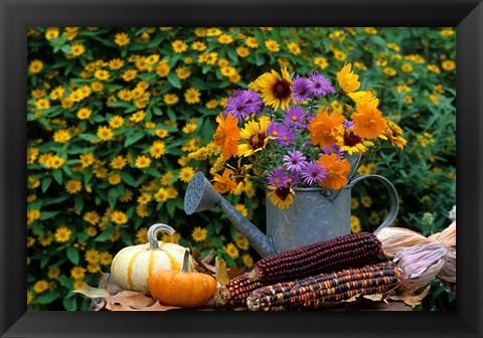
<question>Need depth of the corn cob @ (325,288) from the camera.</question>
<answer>Seen from the camera, the corn cob @ (325,288) lies at a depth of 1.25 m.</answer>
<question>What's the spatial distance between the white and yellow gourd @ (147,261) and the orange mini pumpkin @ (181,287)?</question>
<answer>In the real scene, the white and yellow gourd @ (147,261) and the orange mini pumpkin @ (181,287) are separated by 0.09 m, point to point.</answer>
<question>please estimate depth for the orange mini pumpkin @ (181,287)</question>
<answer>The estimated depth of the orange mini pumpkin @ (181,287) from the camera is 1.28 m.</answer>
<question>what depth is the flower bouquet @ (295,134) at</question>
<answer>From where the picture was taken, the flower bouquet @ (295,134) is about 1.37 m away.</answer>
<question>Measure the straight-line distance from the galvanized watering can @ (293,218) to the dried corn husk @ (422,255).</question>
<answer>The distance of the galvanized watering can @ (293,218) from the dried corn husk @ (422,255) is about 0.17 m.</answer>
